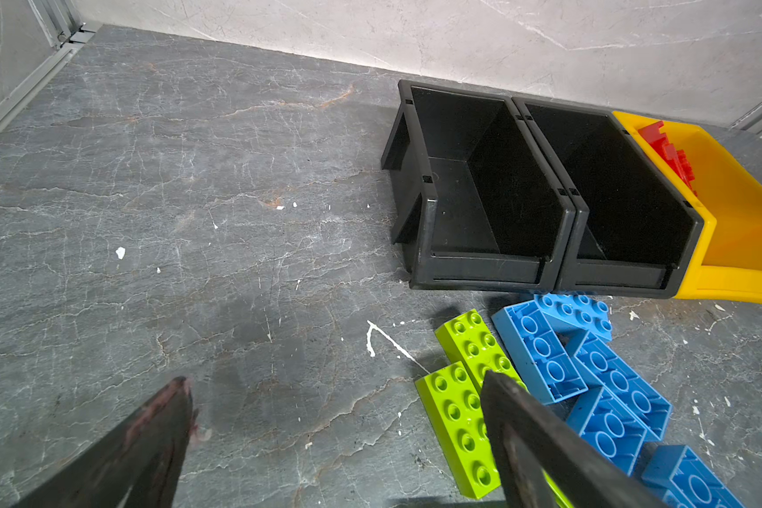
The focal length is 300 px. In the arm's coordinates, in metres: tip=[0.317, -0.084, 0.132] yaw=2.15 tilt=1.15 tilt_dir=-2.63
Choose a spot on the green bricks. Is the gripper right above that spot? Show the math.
Green bricks: at (458, 418)
Spot straight below the gripper: (310, 444)
Gap right in the picture: about 0.092 m
Gap up in the picture: about 0.011 m
Picture right, in the arm's axes = (cos(yaw), sin(yaw)) = (cos(2.15), sin(2.15)) = (-0.547, 0.837)
Picture up, in the arm's axes = (-sin(yaw), cos(yaw)) = (-0.837, -0.547)
Move = gap right * picture right + gap up * picture up = 0.092 * (-0.547, 0.837) + 0.011 * (-0.837, -0.547) = (-0.060, 0.071) m
New position = tip + move = (0.317, -0.084) + (-0.060, 0.071) = (0.257, -0.013) m
Distance to move = sqrt((-0.060)^2 + 0.071^2) = 0.093 m
Lined up (within 0.02 m)? 0.093 >= 0.02, so no
